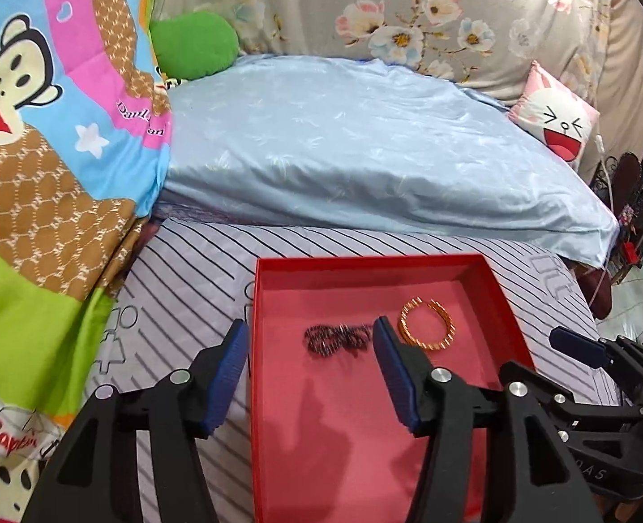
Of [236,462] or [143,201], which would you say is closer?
[236,462]

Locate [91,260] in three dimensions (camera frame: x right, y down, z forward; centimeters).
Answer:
(-24.3, 0.1, 21.6)

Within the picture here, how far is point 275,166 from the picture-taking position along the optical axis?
35.6cm

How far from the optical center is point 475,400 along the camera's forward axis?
0.068 meters

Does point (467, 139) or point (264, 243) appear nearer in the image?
point (264, 243)

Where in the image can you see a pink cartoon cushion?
[555,121]

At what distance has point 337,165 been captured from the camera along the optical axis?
1.202 feet

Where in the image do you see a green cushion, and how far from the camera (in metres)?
(195, 45), 0.590 metres

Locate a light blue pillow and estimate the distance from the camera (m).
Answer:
(354,148), 0.404 m

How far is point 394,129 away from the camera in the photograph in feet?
1.571

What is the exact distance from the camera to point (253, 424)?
0.483ft

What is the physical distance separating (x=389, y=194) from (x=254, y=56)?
83.2cm

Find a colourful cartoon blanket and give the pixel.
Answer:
(40, 161)

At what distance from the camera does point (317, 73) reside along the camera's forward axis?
0.721m

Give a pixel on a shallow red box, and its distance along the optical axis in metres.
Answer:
(491, 303), 0.246 metres

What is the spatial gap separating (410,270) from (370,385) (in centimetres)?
11.9

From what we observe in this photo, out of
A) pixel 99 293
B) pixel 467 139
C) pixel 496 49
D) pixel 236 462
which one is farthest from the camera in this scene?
pixel 496 49

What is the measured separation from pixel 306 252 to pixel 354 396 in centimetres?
16.2

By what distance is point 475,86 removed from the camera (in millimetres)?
861

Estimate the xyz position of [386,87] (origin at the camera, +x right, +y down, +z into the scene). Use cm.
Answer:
(20.6, -53.2, 70.9)

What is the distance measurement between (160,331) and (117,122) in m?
0.350

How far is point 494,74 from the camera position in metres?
0.790

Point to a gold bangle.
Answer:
(426, 326)
